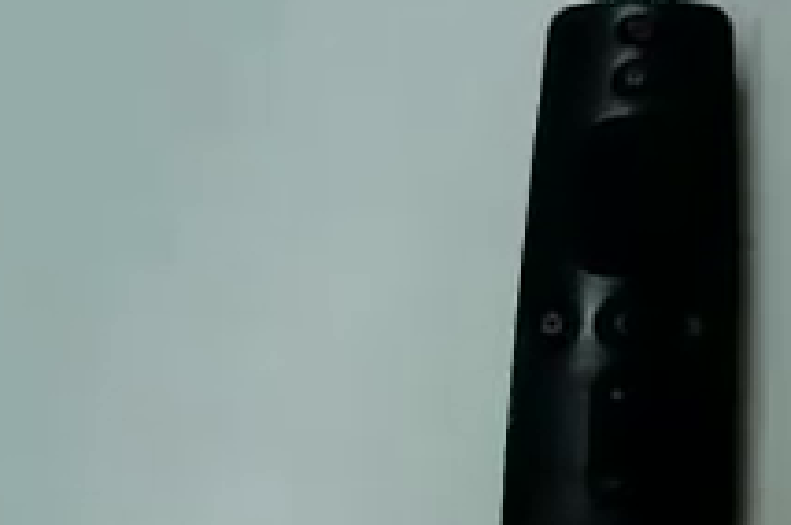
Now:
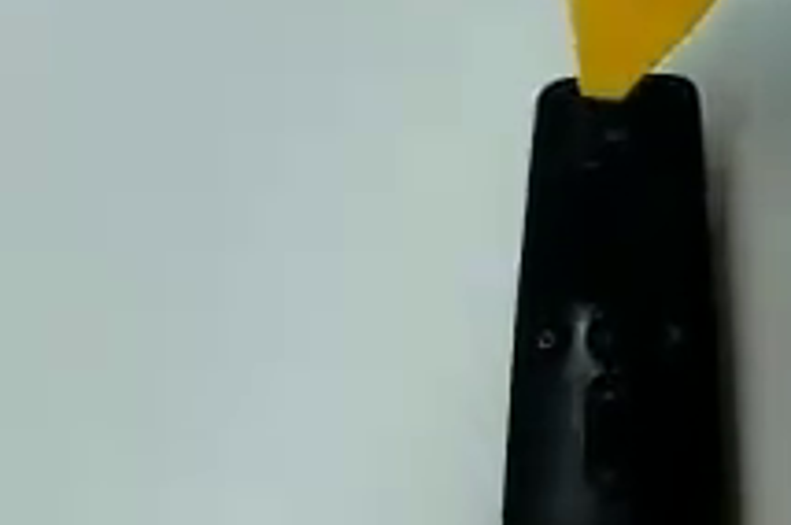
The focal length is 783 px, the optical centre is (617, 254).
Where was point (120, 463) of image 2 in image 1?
out of view
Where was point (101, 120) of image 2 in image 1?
[190, 142]
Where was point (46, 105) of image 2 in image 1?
[102, 126]
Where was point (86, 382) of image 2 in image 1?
[283, 513]
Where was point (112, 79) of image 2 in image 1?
[189, 82]
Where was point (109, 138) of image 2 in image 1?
[209, 168]
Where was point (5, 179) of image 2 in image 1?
[73, 235]
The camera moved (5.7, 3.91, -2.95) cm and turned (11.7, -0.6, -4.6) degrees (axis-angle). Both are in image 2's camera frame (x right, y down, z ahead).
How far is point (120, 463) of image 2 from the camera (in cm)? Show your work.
In image 1: out of view, so can't triangulate
Depth: about 13.9 cm
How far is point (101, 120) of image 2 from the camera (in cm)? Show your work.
In image 1: (190, 142)
Lens distortion: too large to triangulate
Depth: about 19.1 cm
